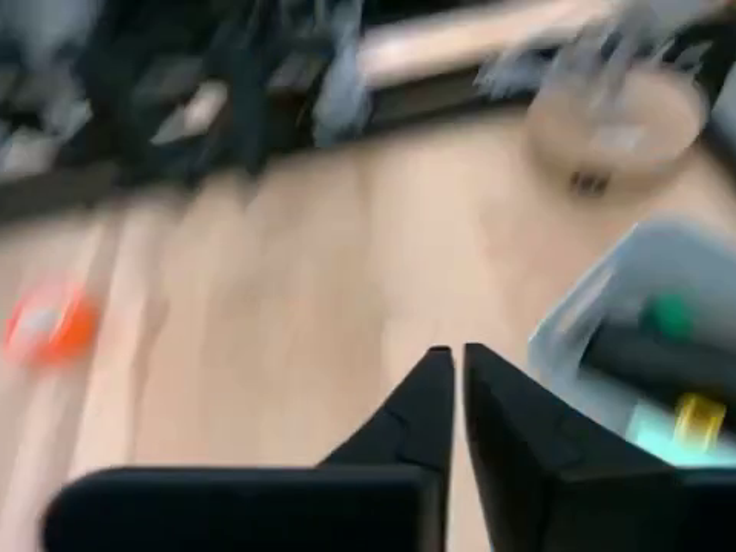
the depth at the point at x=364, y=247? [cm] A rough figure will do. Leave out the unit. 42
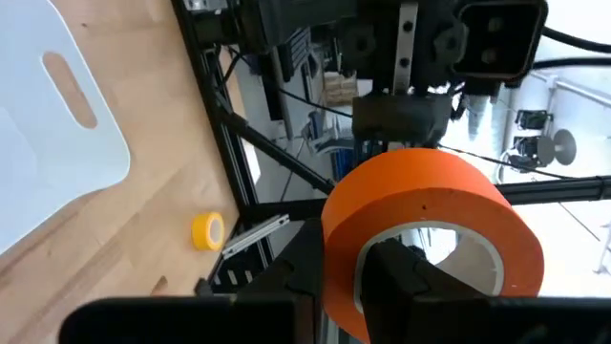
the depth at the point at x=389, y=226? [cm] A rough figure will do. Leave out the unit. 9
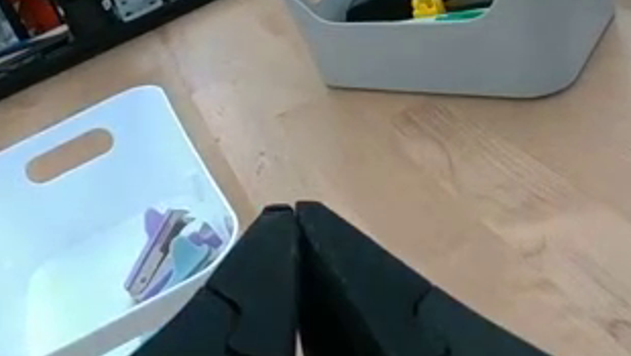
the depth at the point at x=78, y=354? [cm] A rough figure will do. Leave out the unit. 23
